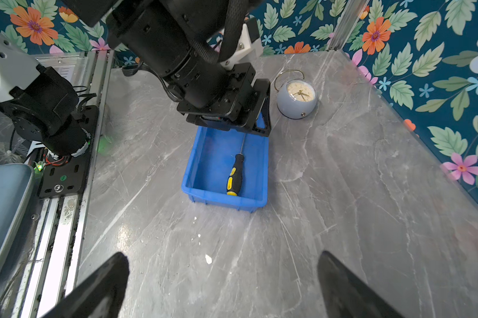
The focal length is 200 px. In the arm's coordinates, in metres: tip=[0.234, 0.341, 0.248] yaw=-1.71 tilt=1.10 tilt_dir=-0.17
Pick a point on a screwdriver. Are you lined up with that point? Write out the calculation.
Screwdriver: at (235, 176)
Going straight down, the gripper lands at: (206, 287)
Error right in the image ≈ 0.046 m
Error up in the image ≈ 0.155 m
Image right, in the arm's axes = (cos(yaw), sin(yaw)) = (cos(-1.71), sin(-1.71)) = (-0.139, -0.990)
Image up, in the arm's axes = (-sin(yaw), cos(yaw)) = (0.990, -0.139)
Move = error right · image right + error up · image up = 0.046 · (-0.139, -0.990) + 0.155 · (0.990, -0.139) = (0.147, -0.067) m
Target = tip + move = (0.234, 0.341) + (0.147, -0.067) = (0.381, 0.274) m
Length of the move = √(0.147² + (-0.067)²) = 0.162 m
Lined up (within 0.02 m)? 0.162 ≥ 0.02, so no
